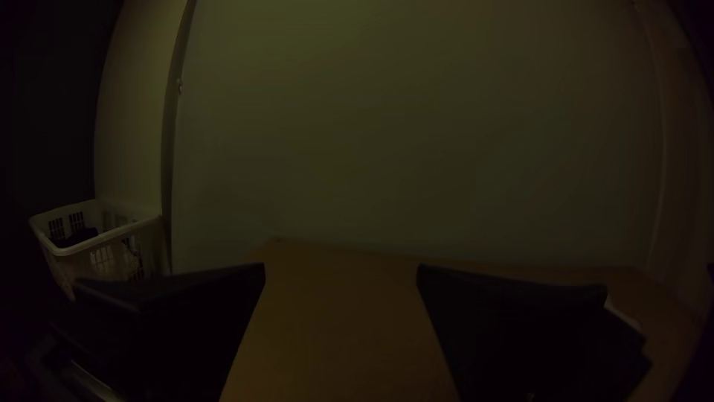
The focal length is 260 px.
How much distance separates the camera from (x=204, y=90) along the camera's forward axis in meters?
0.585

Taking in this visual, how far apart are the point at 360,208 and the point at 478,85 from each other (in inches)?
15.97

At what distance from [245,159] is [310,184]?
18.0 centimetres

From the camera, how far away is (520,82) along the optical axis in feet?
1.520

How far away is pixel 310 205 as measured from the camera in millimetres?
595

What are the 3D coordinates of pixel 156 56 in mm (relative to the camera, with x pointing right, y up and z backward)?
(-608, 486, -578)

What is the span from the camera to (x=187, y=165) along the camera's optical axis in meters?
0.632

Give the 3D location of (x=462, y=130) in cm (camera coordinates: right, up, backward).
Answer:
(27.1, 16.4, -51.5)

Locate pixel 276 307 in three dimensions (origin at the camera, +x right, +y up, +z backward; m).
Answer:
(-0.084, -0.134, -0.308)

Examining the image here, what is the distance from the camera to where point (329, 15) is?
0.503 meters

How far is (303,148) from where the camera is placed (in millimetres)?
575

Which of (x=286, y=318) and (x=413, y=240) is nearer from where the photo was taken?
(x=286, y=318)

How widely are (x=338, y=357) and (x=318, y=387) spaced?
0.047 m

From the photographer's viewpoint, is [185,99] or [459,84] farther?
[185,99]

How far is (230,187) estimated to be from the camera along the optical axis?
2.035ft

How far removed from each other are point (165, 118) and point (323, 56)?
49.9 cm

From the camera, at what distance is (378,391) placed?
18.6 centimetres

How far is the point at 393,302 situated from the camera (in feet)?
1.117

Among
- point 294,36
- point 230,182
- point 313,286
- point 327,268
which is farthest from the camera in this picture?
point 230,182

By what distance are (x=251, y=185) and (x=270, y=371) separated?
483mm

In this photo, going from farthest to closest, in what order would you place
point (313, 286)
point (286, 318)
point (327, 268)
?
point (327, 268) > point (313, 286) > point (286, 318)

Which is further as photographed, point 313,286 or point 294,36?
point 294,36

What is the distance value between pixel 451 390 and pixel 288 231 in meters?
0.505
